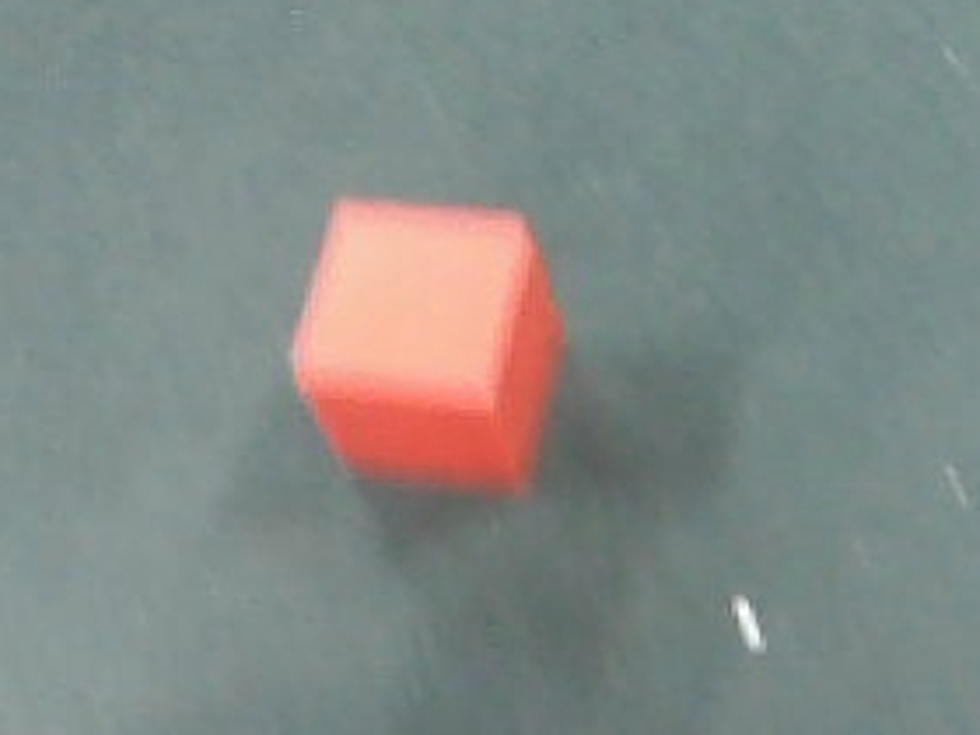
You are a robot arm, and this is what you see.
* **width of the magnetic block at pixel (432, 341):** 0.05 m
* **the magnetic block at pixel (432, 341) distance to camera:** 0.29 m
